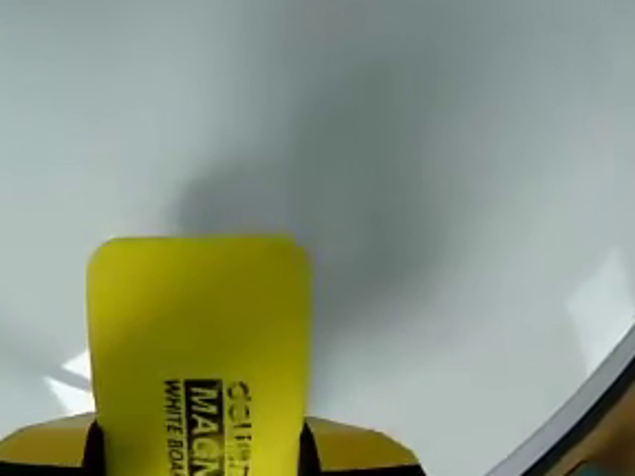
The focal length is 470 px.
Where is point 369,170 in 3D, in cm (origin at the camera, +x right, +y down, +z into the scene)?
(2.1, -2.6, 18.3)

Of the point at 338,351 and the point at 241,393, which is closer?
the point at 241,393

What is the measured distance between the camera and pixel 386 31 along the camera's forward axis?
0.186 metres

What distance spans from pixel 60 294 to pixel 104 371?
0.296 feet

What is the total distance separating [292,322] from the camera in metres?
0.097

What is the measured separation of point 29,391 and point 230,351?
0.121 meters

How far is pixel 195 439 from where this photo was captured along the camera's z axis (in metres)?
0.091

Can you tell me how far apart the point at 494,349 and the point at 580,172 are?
0.096m

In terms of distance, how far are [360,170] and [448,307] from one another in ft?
0.224

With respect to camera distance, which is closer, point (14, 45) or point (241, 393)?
point (241, 393)

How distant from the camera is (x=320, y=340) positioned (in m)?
0.180

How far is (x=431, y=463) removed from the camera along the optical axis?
193 millimetres

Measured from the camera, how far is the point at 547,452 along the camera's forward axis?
208 mm

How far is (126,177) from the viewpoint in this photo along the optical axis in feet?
0.538

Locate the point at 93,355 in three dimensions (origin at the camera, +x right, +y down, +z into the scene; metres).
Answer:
(-0.046, 0.025, 0.087)

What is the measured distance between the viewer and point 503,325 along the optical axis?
0.197 m

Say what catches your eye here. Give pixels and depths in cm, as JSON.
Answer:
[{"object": "held eraser", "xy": [197, 366], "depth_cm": 9.2}]
